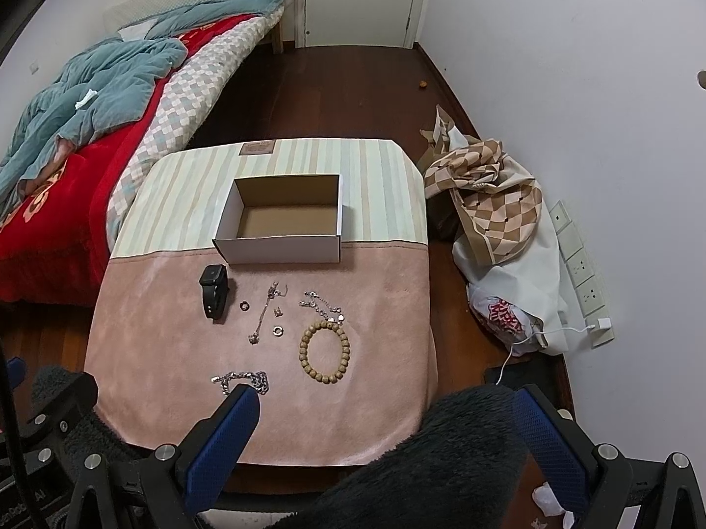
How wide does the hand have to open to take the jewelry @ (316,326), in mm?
Roughly 68 mm.
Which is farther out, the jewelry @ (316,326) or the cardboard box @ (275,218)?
That's the cardboard box.
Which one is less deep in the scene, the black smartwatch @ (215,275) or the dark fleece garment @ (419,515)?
The dark fleece garment is closer to the camera.
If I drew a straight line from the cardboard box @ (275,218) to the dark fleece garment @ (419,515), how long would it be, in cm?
Somewhere around 47.2 cm.
